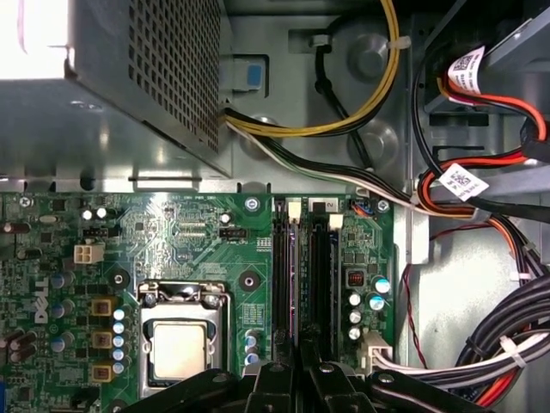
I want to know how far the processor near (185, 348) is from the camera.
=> ~7.3 inches
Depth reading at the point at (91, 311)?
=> ~7.6 inches
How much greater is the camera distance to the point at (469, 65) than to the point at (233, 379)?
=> ~1.2 inches
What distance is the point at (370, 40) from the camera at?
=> ~7.8 inches
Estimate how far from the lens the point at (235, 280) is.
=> ~7.5 inches
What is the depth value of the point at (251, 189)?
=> ~7.9 inches
